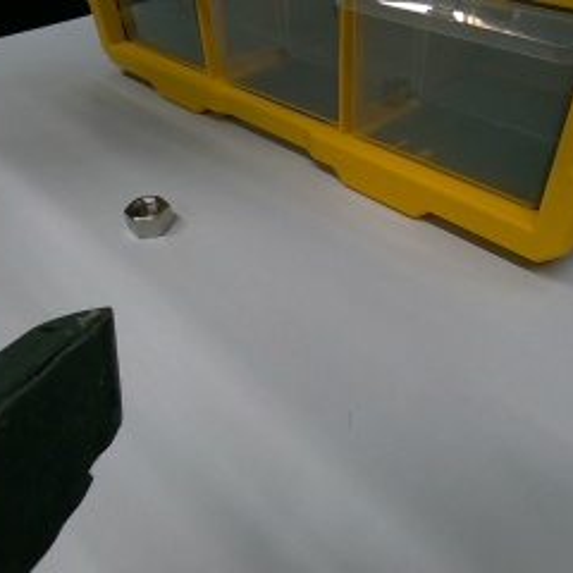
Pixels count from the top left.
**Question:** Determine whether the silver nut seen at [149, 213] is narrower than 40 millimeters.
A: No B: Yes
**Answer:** B

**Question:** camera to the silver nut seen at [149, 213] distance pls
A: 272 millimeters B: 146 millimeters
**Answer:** A

